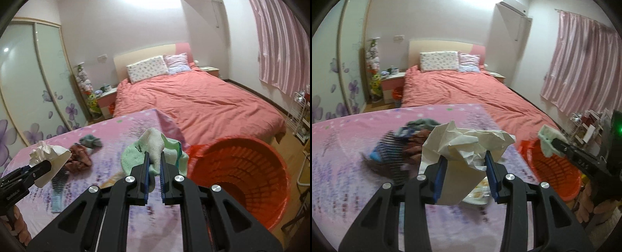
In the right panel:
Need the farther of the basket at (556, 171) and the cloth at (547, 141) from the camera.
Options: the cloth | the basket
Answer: the basket
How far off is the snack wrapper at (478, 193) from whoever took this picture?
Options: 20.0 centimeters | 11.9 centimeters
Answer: 20.0 centimeters
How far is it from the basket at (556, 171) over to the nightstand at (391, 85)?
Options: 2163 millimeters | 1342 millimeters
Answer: 2163 millimeters
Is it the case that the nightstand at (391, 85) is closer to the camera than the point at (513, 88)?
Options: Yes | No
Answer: Yes
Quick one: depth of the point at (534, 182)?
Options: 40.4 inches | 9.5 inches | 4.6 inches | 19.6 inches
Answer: 9.5 inches
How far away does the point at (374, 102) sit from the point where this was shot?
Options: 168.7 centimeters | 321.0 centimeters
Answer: 168.7 centimeters
